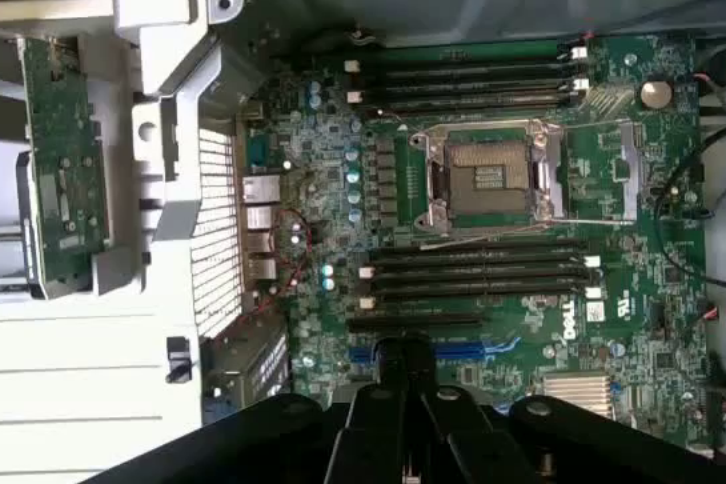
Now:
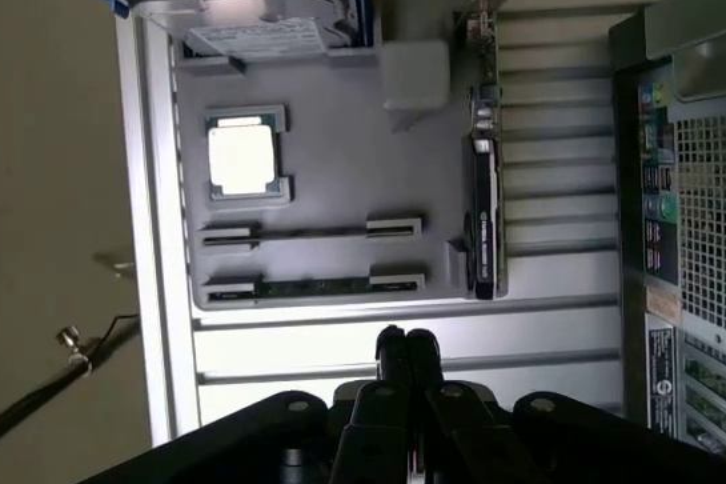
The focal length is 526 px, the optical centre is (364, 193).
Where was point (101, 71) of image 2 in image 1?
hidden
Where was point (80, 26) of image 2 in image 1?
hidden
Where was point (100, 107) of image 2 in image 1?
hidden
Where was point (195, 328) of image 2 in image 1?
out of view
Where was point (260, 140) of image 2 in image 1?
out of view
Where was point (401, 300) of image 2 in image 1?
[45, 301]
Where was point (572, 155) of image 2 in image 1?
hidden
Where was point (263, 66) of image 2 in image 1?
out of view
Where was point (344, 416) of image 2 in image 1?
on the gripper
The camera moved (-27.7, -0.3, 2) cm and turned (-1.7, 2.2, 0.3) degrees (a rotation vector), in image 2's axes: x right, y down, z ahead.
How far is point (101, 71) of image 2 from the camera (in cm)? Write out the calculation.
In image 1: hidden, so can't triangulate
Depth ~ 120.6 cm
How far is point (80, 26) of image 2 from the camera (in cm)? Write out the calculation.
In image 1: hidden, so can't triangulate
Depth ~ 120.2 cm
